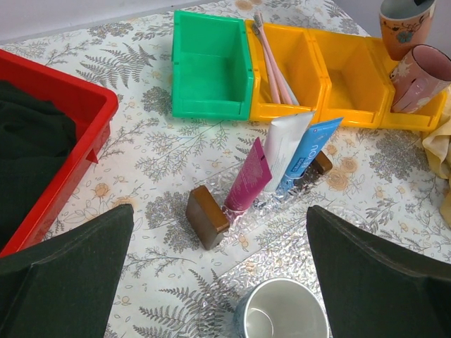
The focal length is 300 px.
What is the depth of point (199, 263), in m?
0.386
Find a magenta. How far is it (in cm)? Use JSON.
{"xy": [251, 177], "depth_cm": 30.7}
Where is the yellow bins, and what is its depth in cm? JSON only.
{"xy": [347, 70], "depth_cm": 60.6}
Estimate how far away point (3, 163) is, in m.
0.325
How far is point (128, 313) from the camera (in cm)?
34.3
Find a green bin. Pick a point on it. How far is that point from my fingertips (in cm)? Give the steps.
Where the fingertips would meet: pixel (220, 210), depth ~ 14.9 cm
Green bin: pixel (210, 67), depth ~ 55.8 cm
Forward = object depth - fingertip depth = 55.8 - 14.9 = 40.9 cm
Right of the fingertips ~ -2.5 cm
Down from the fingertips ~ -21.3 cm
Distance = sqrt(forward**2 + right**2 + down**2) = sqrt(40.9**2 + (-2.5)**2 + (-21.3)**2) = 46.2 cm
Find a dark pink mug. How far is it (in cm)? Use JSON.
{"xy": [421, 77], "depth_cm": 47.9}
